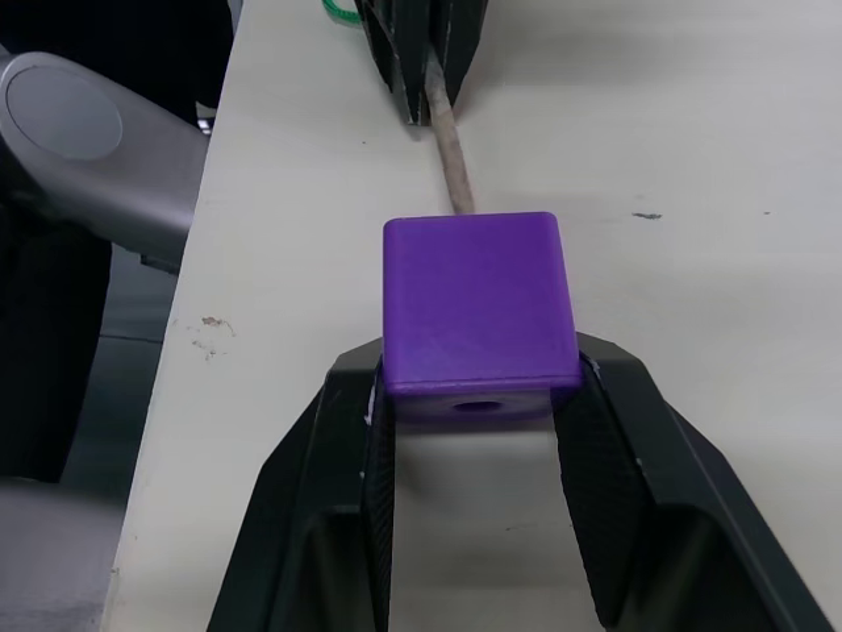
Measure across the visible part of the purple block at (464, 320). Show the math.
Physical span ≈ 2.8 cm
Edge pixels: (383, 325), (572, 314)
Span in the image = √((572 - 383)² + (325 - 314)²) = 189 px
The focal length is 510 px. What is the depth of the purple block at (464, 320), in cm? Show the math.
Depth = focal length · physical span / span in the image = 510 · 2.8 / 189 = 7.6 cm
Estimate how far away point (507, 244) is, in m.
0.081
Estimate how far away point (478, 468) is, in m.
0.093
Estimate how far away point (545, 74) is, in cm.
13.2
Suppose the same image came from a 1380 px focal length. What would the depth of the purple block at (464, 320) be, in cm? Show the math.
Depth = focal length · physical span / span in the image = 1380 · 2.8 / 189 = 20.4 cm
